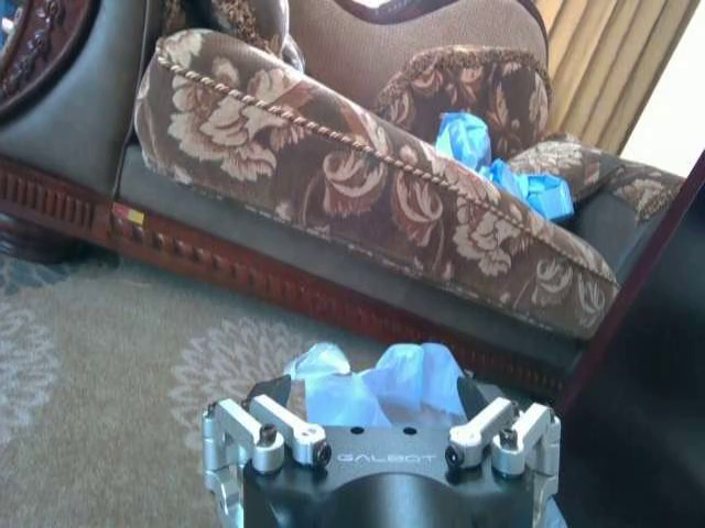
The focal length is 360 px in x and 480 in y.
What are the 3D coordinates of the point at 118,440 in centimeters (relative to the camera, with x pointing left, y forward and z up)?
(37.4, 55.2, -20.4)

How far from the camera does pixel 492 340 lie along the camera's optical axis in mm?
1093

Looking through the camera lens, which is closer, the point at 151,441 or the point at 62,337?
the point at 151,441

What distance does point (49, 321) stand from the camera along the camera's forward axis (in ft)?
2.114

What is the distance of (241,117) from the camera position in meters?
0.652

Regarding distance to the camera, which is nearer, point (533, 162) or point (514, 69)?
point (533, 162)

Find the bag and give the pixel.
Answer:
(386, 381)

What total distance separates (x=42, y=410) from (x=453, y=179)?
2.682ft

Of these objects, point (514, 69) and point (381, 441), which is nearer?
point (381, 441)

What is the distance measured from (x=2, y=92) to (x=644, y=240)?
5.117 feet

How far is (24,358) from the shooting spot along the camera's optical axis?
0.578 metres

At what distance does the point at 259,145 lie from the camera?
67.0 cm

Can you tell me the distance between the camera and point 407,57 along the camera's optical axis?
61.63 inches

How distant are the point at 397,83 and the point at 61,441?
1.257 metres

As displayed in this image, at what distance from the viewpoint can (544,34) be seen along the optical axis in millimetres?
1794

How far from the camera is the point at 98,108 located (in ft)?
2.125

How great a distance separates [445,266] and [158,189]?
0.636 meters

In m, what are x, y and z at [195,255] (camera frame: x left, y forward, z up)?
(0.352, 0.773, 0.017)
